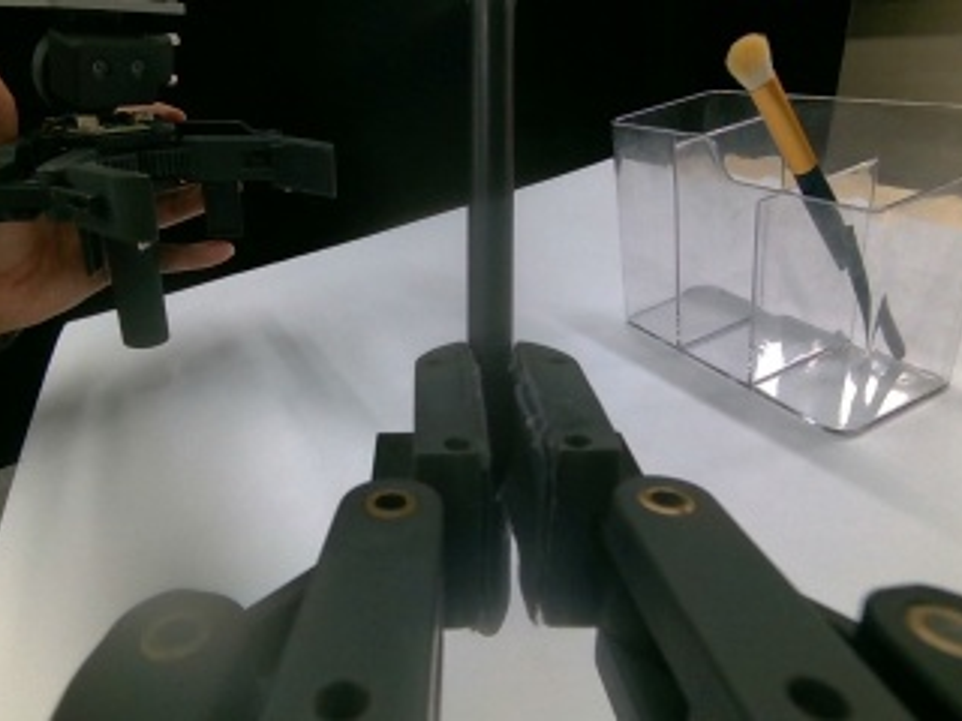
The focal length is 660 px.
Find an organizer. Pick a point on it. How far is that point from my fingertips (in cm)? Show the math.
Where the fingertips would meet: at (486, 397), depth ≈ 11.2 cm
Organizer: at (744, 292), depth ≈ 24.6 cm
Ahead = object depth - fingertip depth = 24.6 - 11.2 = 13.4 cm
Right of the fingertips ≈ 10.8 cm
Down from the fingertips ≈ -3.2 cm
Total distance = sqrt(ahead^2 + right^2 + down^2) = sqrt(13.4^2 + 10.8^2 + (-3.2)^2) = 17.5 cm
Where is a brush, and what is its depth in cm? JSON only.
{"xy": [753, 70], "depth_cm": 18.1}
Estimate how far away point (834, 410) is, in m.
0.228
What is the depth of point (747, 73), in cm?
18.2
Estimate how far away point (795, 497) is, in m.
0.211
